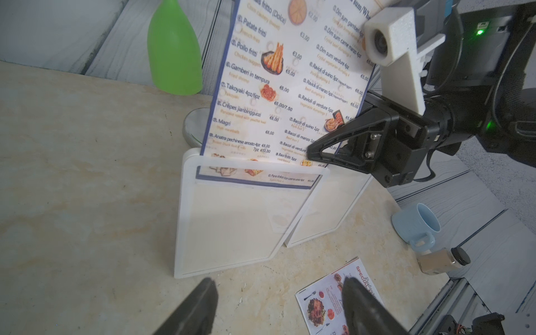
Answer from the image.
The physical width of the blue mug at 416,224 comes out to 0.123 m.
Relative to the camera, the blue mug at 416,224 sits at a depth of 0.536 m.
